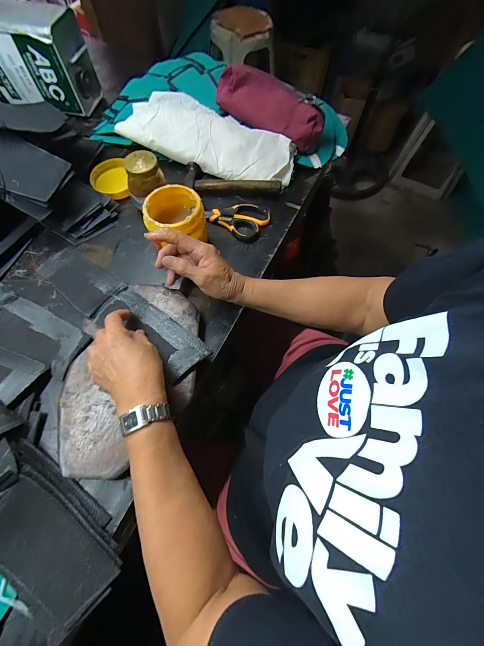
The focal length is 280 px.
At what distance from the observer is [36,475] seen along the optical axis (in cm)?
33.2

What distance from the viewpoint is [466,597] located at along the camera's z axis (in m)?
0.126

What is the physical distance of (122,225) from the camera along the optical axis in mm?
529

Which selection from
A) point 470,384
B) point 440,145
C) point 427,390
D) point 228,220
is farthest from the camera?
point 440,145

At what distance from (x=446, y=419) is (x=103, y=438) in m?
0.357

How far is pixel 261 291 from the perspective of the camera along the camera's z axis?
0.415 meters

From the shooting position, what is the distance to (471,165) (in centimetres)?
140.0

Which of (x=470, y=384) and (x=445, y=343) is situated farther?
(x=445, y=343)

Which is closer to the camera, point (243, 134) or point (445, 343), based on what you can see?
point (445, 343)

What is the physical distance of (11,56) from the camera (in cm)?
56.6

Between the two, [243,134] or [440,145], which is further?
[440,145]

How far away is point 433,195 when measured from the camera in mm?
1493

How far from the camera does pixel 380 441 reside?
21.8 centimetres

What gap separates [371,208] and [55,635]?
175.9 centimetres

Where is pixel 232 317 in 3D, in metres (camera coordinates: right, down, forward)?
(-0.015, -0.009, 0.449)

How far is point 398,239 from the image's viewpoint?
1493 mm

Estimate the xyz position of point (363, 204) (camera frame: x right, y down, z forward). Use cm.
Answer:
(64.4, -62.9, 149.7)

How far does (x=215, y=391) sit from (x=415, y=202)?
1.427 m

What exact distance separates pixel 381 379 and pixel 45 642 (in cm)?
42.2

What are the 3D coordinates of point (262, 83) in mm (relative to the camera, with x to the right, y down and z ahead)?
(40, -460, 541)

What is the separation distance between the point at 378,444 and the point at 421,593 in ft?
0.295

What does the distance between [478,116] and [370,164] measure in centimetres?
44.9

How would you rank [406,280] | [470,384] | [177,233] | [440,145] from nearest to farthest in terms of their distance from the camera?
[470,384], [406,280], [177,233], [440,145]
